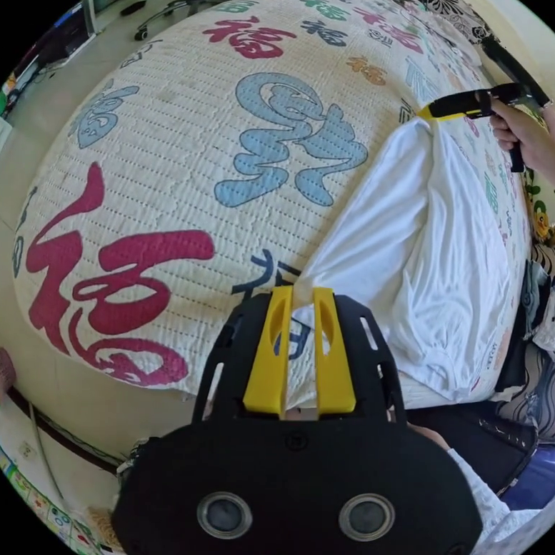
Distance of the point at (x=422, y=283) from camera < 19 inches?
Yes
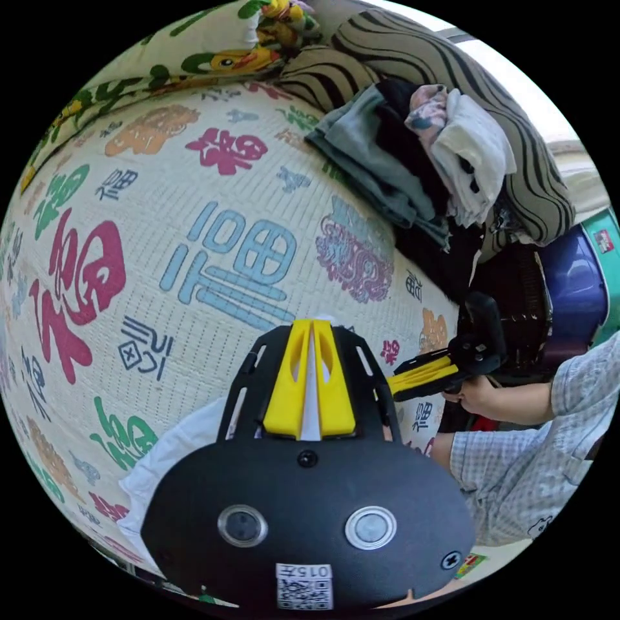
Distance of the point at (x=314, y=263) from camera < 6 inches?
No
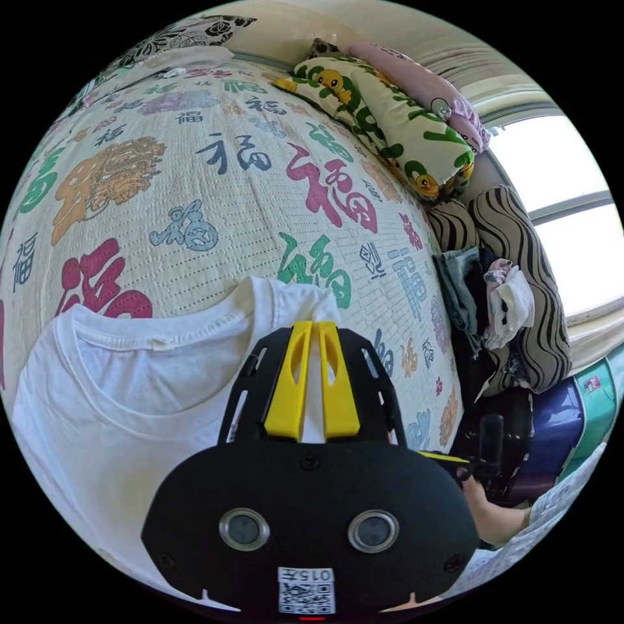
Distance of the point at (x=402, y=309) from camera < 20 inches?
Yes
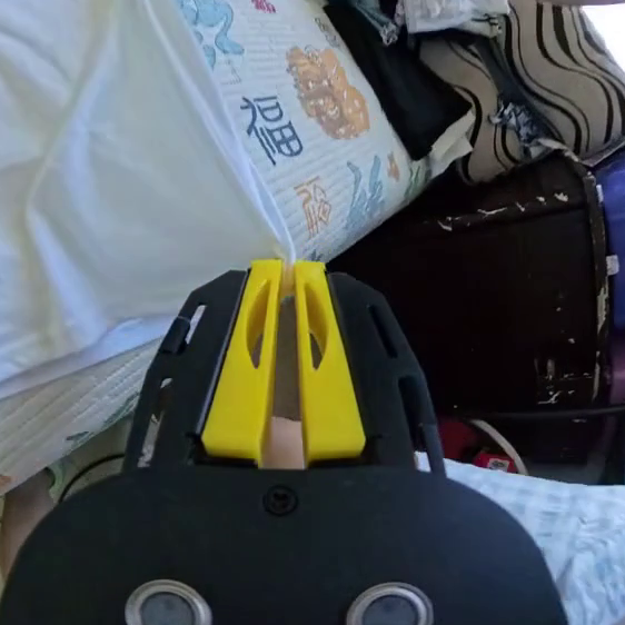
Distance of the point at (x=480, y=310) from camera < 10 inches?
No
